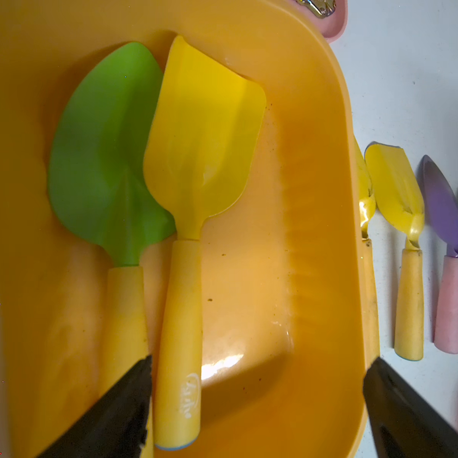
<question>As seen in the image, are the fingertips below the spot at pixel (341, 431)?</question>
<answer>No</answer>
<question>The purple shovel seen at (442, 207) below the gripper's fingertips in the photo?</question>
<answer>No</answer>
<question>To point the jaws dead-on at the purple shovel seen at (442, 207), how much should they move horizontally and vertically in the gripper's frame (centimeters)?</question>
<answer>19.7 centimeters to the right, 2.3 centimeters down</answer>
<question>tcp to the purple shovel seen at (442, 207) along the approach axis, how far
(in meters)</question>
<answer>Approx. 0.194 meters</answer>
